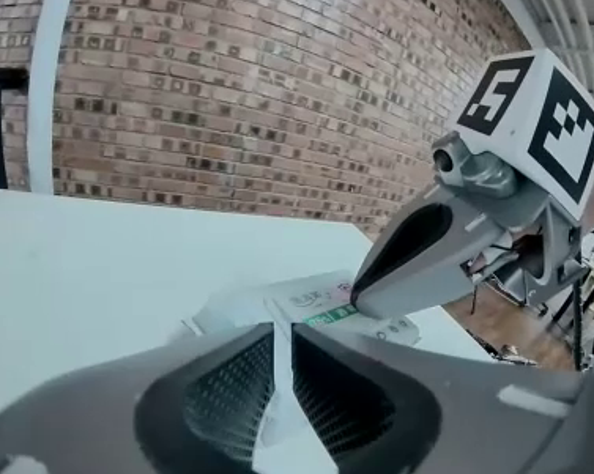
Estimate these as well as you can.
[request] Could you figure out which of point <200, 52> and point <468, 133> is farther away?
[reply] I'd go with point <200, 52>.
[request] Which of these two is further from the camera: point <204, 257>, point <210, 120>?
[reply] Point <210, 120> lies farther out.
[request] Report the depth value at point <473, 44>.
[reply] About 42.1 in from the camera.
[request] If I'm looking through this camera, how far away is point <215, 156>?
[reply] Maybe 36.3 in.
[request] Length of the straight line joining point <468, 133> and point <210, 120>?
[reply] roughly 36.8 in
[request] What's the range from the camera to point <251, 172>?
[reply] Maybe 40.2 in.
[request] Could you work out the distance between point <200, 52> and point <204, 257>?
[reply] The distance is about 32.9 in.
